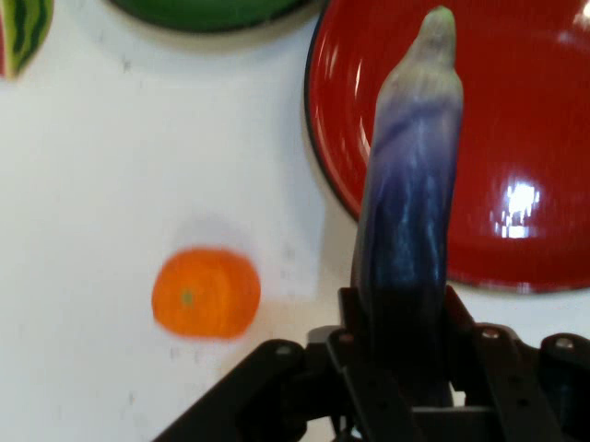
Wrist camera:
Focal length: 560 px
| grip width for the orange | 2.6 in. |
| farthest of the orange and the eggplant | The orange. |
